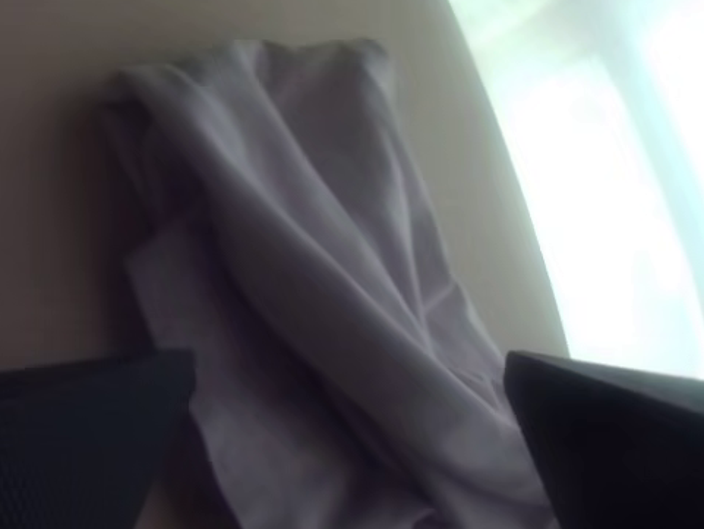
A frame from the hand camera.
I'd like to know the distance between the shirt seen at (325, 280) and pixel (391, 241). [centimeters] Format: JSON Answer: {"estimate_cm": 6.8}
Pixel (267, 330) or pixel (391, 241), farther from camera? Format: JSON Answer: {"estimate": "pixel (391, 241)"}
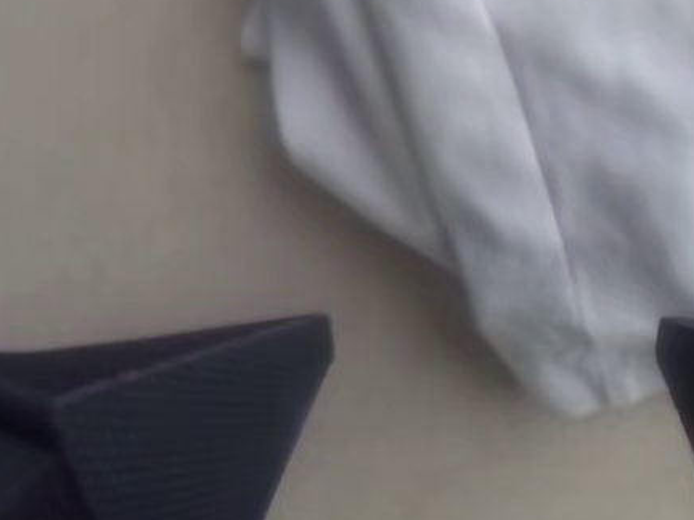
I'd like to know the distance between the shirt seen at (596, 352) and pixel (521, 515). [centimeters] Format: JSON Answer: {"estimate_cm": 7.2}
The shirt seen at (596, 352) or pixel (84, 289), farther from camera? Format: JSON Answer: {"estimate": "pixel (84, 289)"}
